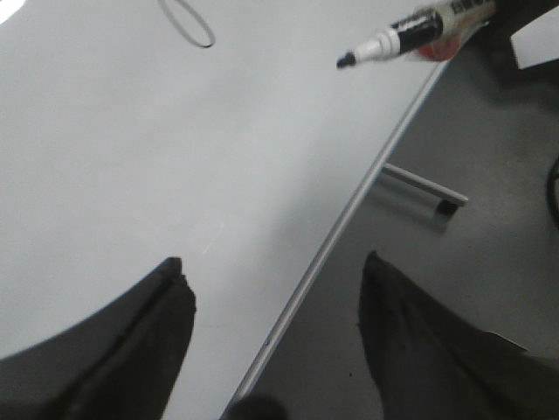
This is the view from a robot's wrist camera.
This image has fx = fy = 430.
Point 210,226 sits 37 centimeters from the camera.
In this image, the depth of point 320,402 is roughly 104 centimeters.
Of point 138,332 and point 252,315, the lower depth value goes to point 138,332.
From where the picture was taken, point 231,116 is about 38 centimeters away.
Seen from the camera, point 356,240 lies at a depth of 125 centimeters.
